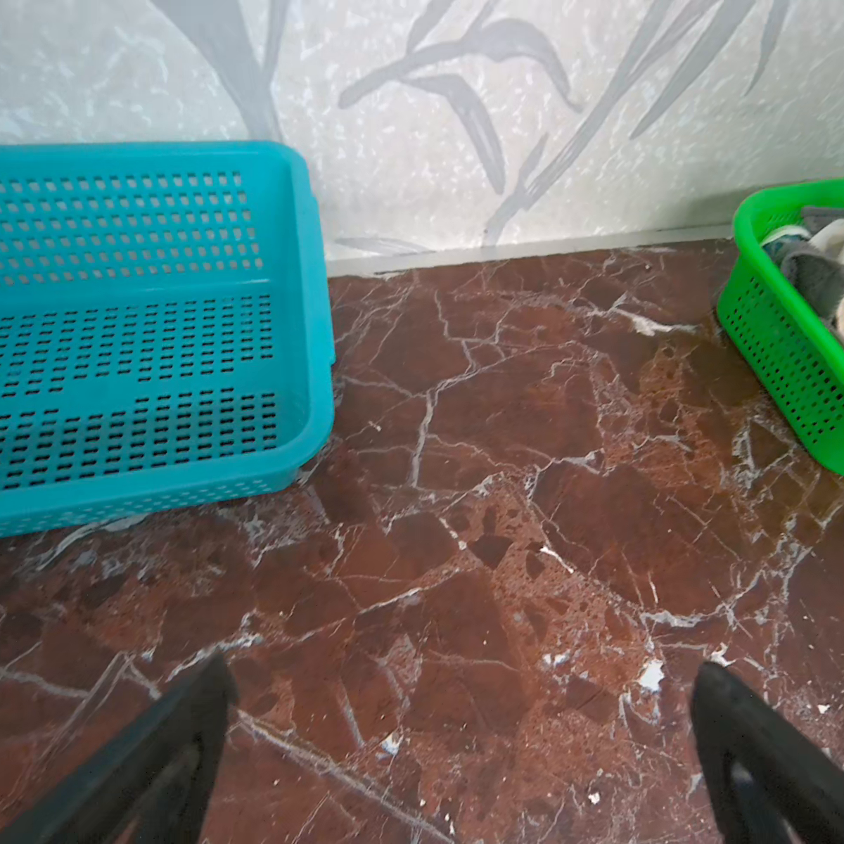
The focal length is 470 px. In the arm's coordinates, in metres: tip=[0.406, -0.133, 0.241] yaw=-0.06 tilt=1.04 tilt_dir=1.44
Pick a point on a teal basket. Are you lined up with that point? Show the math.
Teal basket: at (78, 329)
Going straight down, the gripper lands at: (406, 730)
Gap right in the image ≈ -0.279 m
Gap up in the image ≈ 0.260 m
Image right, in the arm's axes = (cos(yaw), sin(yaw)) = (cos(-0.06), sin(-0.06)) = (0.998, -0.060)
Image up, in the arm's axes = (-sin(yaw), cos(yaw)) = (0.060, 0.998)
Move = gap right * image right + gap up * image up = -0.279 * (0.998, -0.060) + 0.260 * (0.060, 0.998) = (-0.263, 0.276) m
Target = tip + move = (0.406, -0.133) + (-0.263, 0.276) = (0.143, 0.143) m
Distance to move = sqrt((-0.263)^2 + 0.276^2) = 0.381 m
Lined up (within 0.02 m)? 0.381 >= 0.02, so no
